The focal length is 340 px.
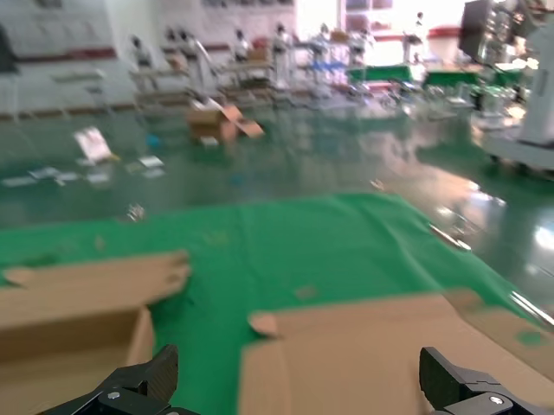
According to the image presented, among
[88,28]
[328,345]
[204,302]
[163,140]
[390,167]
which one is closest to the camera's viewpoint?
[328,345]

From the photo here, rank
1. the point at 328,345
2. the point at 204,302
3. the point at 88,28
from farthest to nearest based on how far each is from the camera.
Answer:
1. the point at 88,28
2. the point at 204,302
3. the point at 328,345

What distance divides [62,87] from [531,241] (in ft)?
24.060

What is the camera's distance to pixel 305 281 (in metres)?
0.536

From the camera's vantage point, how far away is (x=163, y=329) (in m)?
0.455

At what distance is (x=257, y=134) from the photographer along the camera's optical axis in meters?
4.551

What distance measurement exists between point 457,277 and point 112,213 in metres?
2.633

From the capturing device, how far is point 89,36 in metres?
6.036

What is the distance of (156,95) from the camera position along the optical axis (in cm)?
610.3

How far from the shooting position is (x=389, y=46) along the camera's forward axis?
6.503 metres

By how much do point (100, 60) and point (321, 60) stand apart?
4.096 metres

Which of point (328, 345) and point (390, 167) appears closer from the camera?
point (328, 345)

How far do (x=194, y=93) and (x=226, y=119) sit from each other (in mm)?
2508

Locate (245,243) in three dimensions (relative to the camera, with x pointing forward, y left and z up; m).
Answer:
(0.653, 0.064, -0.065)

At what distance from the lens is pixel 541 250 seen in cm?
204.7

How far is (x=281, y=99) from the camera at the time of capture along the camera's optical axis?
6.575 meters

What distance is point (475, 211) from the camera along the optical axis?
2.566 meters

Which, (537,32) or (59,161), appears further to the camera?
(59,161)

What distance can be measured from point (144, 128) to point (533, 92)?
4891 millimetres

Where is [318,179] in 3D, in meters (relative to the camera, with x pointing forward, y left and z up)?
(3.215, -0.371, 0.286)

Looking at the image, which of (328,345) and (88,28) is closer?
(328,345)

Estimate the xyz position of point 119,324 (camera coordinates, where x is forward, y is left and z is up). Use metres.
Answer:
(0.419, 0.199, -0.143)

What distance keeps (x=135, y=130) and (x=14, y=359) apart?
17.226 ft
